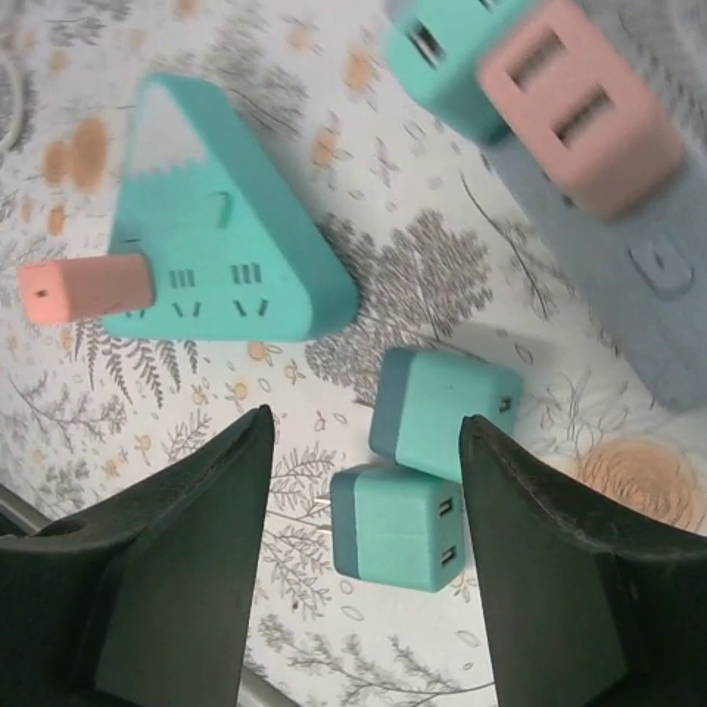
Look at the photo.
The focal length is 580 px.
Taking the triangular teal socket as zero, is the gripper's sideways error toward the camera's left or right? right
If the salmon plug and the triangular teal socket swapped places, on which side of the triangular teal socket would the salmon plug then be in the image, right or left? right
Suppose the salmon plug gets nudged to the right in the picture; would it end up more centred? yes
